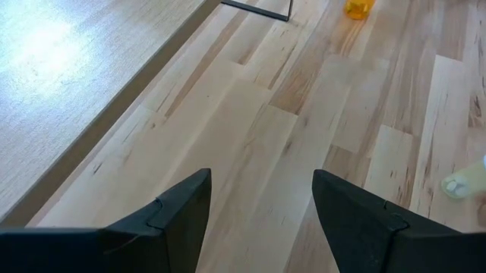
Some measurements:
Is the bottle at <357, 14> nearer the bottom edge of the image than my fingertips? No.
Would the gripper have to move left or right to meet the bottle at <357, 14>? Right.
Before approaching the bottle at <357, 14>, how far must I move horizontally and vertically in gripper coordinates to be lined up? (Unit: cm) Right 16 cm / up 11 cm.
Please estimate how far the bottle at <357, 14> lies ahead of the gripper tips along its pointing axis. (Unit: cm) About 31 cm.
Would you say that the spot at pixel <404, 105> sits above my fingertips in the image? Yes.
